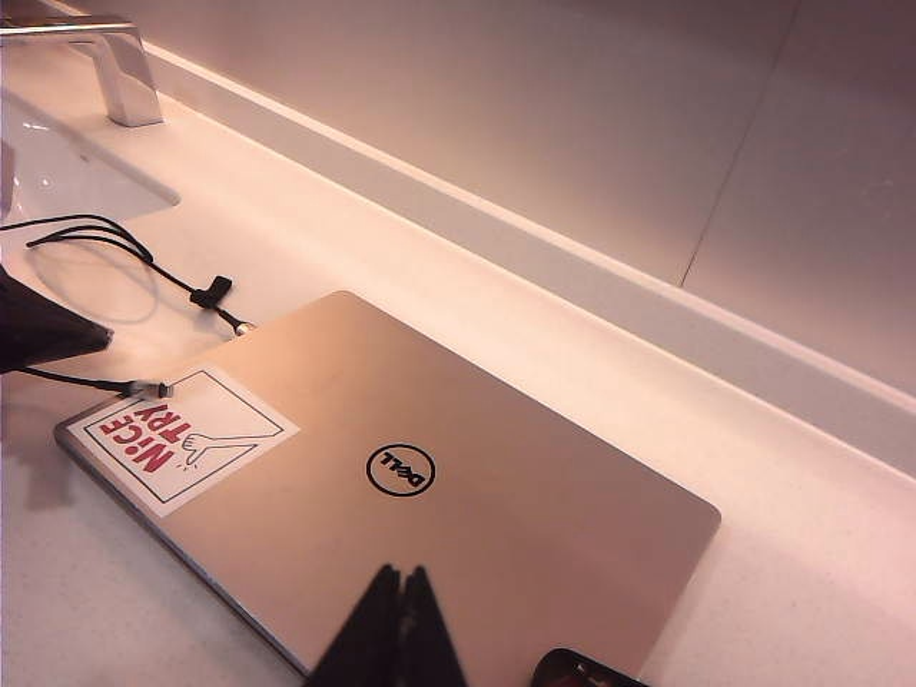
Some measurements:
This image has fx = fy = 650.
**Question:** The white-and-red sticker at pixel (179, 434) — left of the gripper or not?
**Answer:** Yes

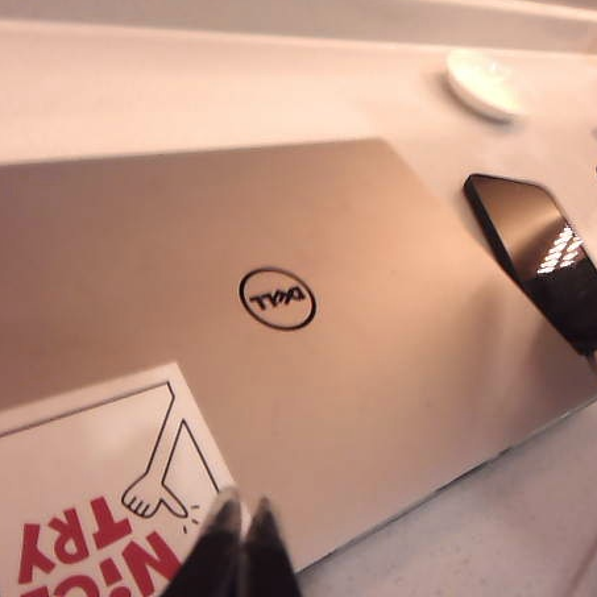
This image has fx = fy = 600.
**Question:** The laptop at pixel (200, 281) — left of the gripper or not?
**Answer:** Yes

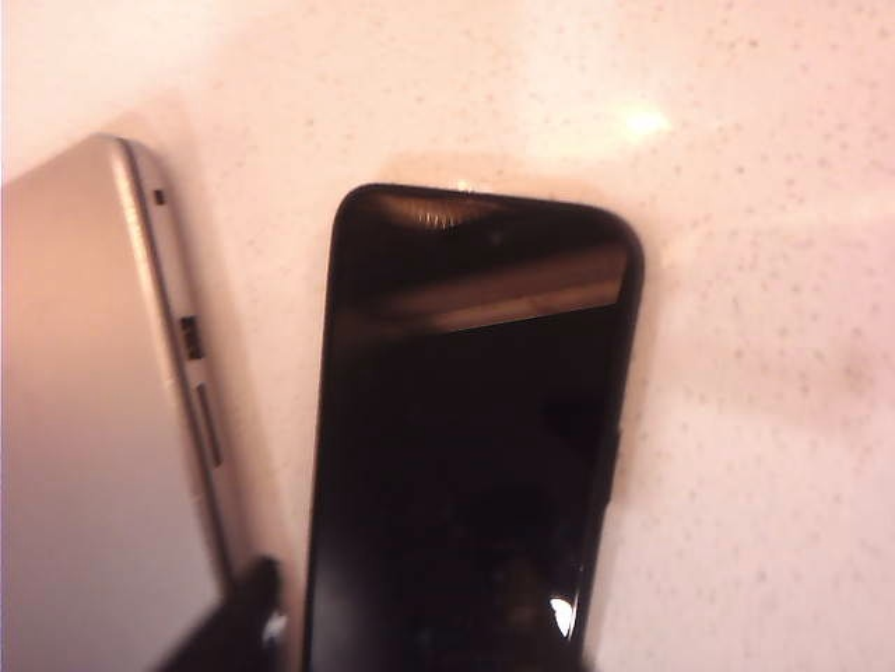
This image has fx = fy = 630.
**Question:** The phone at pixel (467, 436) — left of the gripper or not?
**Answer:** No

